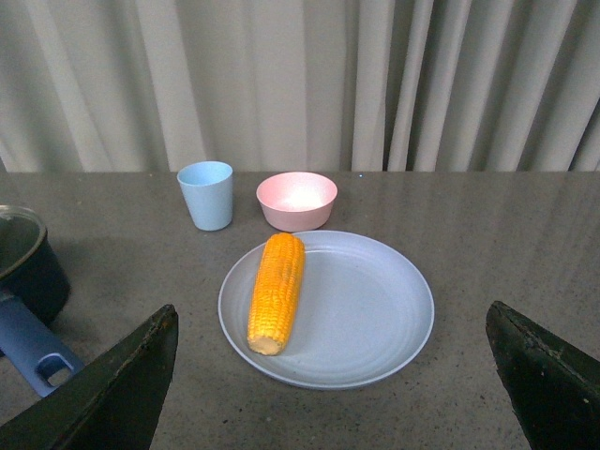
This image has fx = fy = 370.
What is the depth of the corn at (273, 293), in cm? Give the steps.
True size: about 4.5 cm
Edge pixels: (254, 289), (297, 298)
Apparent size = sqrt((297 - 254)^2 + (298 - 289)^2) = 44 px
Depth = focal length * true size / apparent size = 370 * 4.5 / 44 = 37.8 cm
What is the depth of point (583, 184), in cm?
67.3
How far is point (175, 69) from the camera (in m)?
0.609
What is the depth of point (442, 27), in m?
0.563
